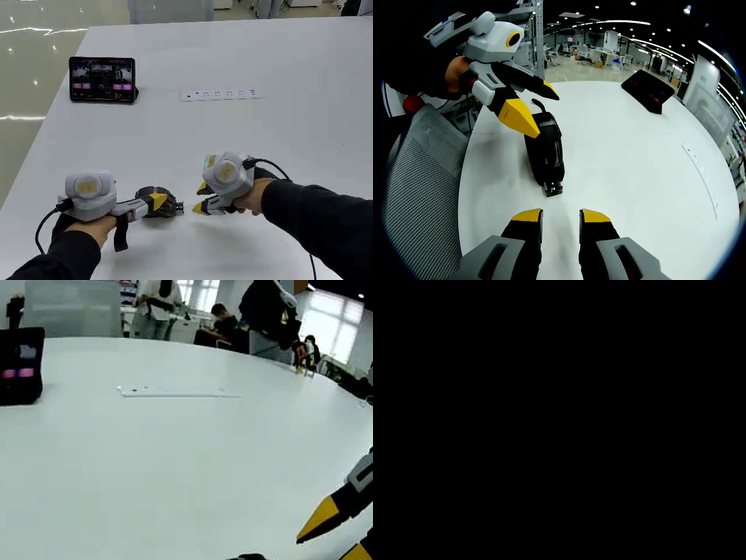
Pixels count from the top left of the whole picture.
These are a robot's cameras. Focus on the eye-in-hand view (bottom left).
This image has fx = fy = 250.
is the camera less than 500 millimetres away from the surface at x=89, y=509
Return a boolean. True
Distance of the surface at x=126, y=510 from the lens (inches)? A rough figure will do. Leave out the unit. 9
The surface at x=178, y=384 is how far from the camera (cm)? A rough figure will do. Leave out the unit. 59
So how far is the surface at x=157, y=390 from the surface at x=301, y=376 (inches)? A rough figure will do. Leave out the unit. 43
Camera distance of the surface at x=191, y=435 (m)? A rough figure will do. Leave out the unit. 0.40
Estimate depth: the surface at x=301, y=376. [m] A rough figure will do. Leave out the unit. 1.31
